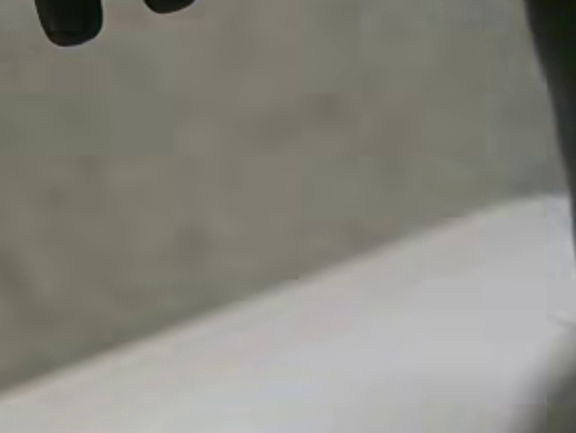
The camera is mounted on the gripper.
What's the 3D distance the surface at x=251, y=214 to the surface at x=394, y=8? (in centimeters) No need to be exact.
28 centimeters
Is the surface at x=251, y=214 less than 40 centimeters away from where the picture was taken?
No
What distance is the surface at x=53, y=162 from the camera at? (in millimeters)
637 millimeters
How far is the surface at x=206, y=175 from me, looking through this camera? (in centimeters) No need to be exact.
72 centimeters
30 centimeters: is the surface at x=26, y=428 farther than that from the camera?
Yes
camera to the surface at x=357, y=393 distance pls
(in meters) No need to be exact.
0.53 meters
